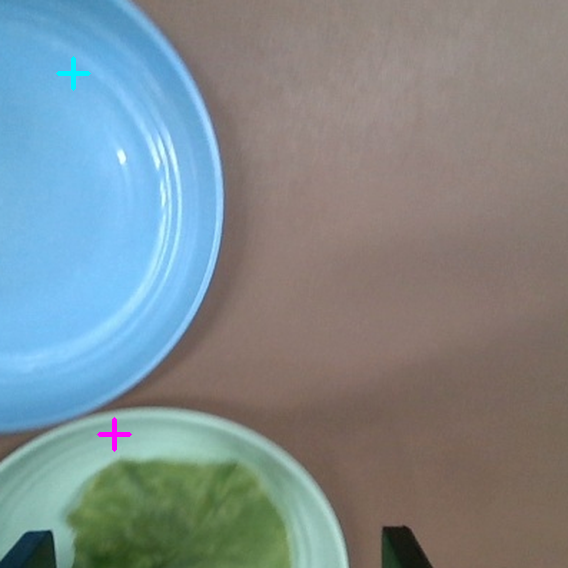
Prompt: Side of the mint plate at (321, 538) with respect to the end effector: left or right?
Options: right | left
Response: right

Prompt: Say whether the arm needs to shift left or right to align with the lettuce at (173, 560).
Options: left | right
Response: left

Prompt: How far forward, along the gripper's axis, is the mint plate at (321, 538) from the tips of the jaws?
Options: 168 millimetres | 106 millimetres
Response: 106 millimetres

